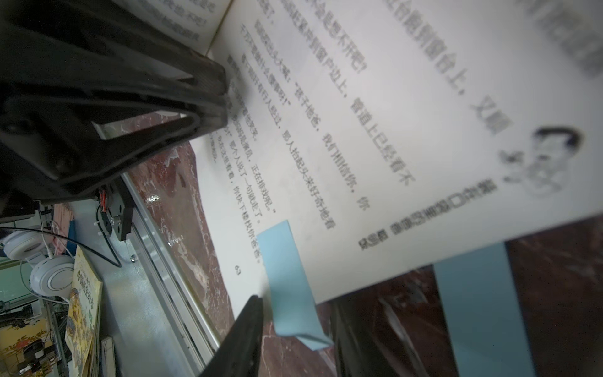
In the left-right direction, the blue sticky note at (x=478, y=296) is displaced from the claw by 5.9 centimeters to the right.
